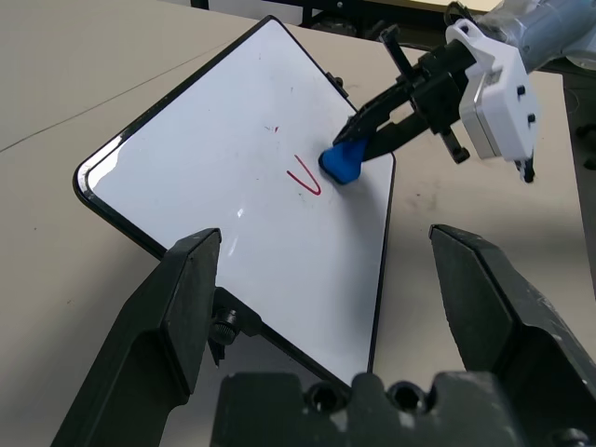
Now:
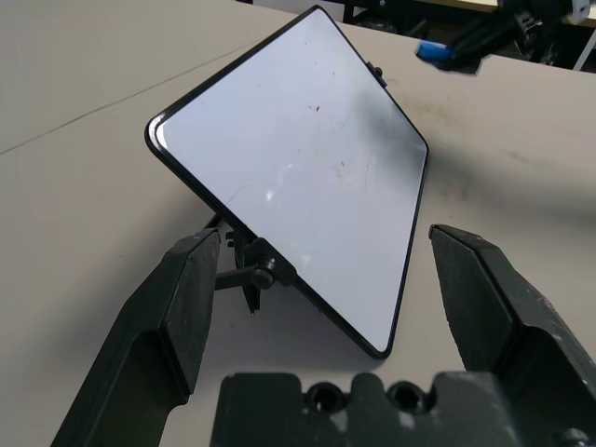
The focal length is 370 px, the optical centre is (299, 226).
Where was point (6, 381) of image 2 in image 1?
out of view
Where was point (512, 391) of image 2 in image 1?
on the gripper
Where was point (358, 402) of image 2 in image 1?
on the gripper
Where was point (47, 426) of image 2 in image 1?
out of view
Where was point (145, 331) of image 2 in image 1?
on the gripper
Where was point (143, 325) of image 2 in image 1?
on the gripper
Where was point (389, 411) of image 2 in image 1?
on the gripper
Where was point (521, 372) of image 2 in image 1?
on the gripper
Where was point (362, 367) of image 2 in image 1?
hidden
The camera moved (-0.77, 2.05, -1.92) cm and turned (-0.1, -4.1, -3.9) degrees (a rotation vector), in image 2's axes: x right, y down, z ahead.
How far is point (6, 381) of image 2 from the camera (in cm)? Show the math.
In image 1: out of view, so can't triangulate
Estimated depth ≈ 21.1 cm
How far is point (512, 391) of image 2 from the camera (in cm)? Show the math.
In image 1: it moves with the camera, so can't triangulate
Estimated depth ≈ 8.0 cm
